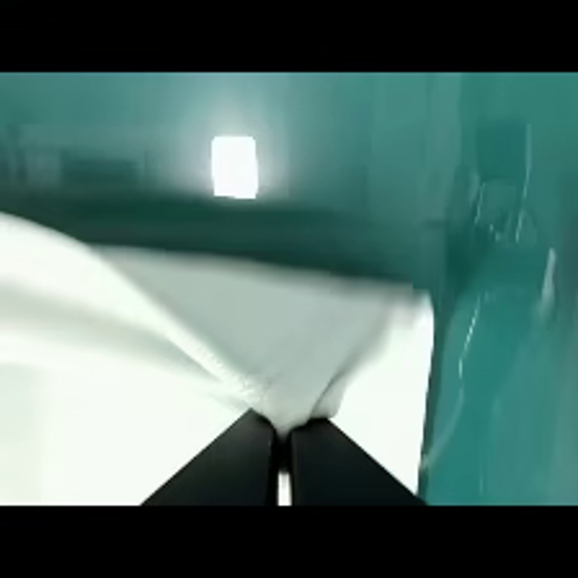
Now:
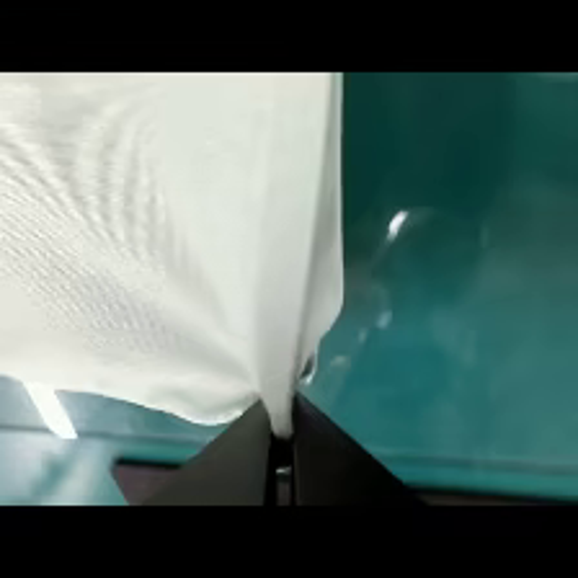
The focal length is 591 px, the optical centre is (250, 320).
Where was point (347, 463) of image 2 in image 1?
on the gripper
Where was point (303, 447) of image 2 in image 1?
on the gripper
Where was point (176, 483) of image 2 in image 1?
on the gripper
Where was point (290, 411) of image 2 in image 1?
on the gripper
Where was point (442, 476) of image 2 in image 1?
out of view
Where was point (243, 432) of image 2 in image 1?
on the gripper
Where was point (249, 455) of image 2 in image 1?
on the gripper
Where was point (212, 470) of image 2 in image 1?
on the gripper
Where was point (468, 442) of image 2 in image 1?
out of view
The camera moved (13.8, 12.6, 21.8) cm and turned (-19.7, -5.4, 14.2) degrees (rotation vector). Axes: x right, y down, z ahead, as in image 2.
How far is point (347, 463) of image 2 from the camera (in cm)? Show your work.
Match in image 1: it moves with the camera, so can't triangulate
Depth by eye ≈ 11.8 cm
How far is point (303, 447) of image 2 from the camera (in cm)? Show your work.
Match in image 1: it moves with the camera, so can't triangulate
Depth by eye ≈ 12.7 cm
